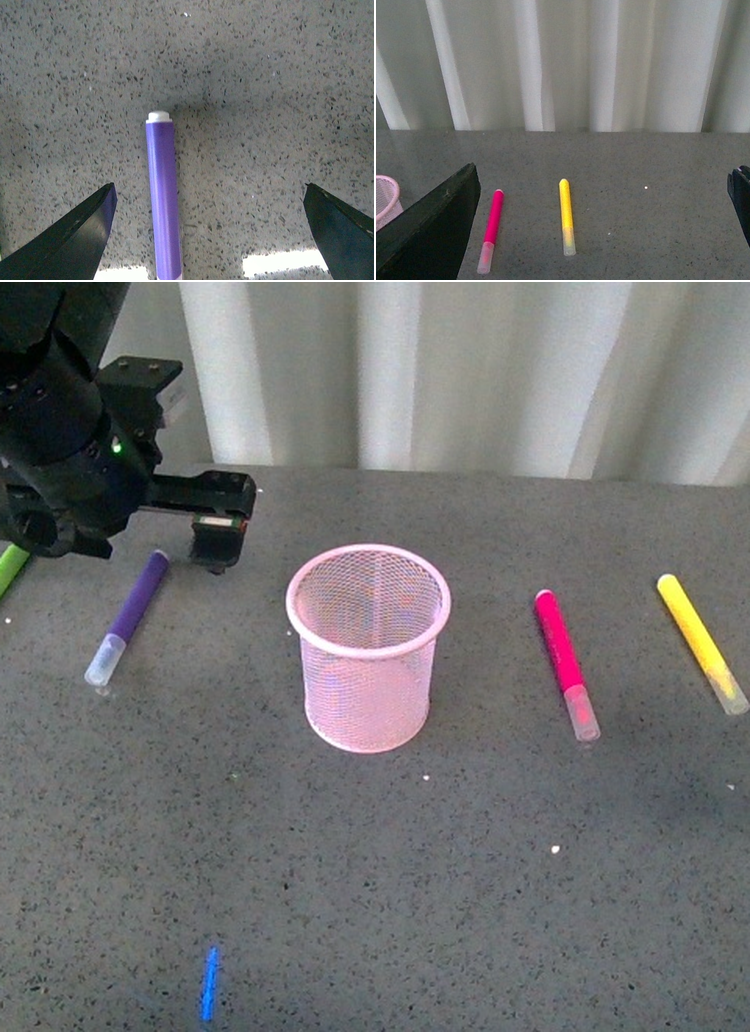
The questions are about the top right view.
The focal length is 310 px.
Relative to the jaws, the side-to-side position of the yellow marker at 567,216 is 1.9 cm to the left.
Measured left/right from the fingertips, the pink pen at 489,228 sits 12.6 cm to the left.
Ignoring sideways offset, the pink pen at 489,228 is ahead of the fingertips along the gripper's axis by 20.1 cm.
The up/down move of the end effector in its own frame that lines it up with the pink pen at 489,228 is 28.5 cm down.
